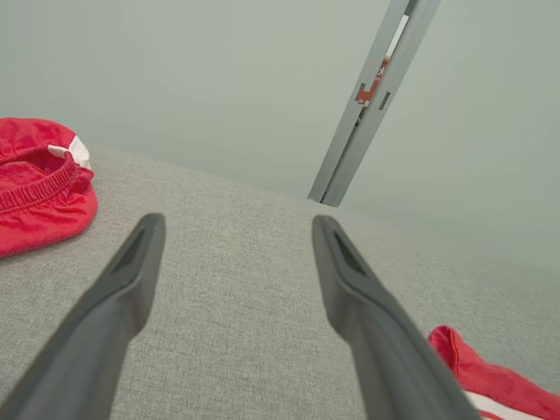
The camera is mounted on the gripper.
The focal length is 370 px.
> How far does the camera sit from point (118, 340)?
72 millimeters
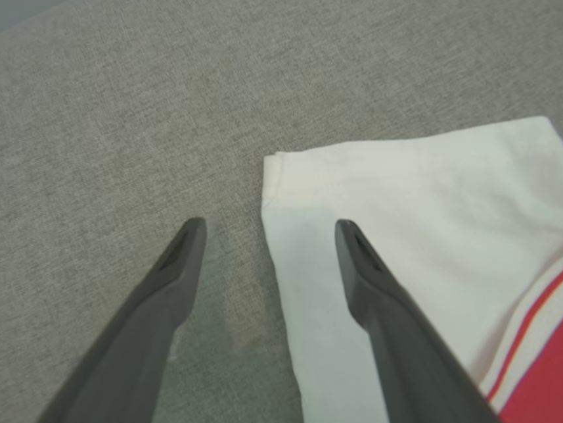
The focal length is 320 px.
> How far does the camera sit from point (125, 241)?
129 millimeters
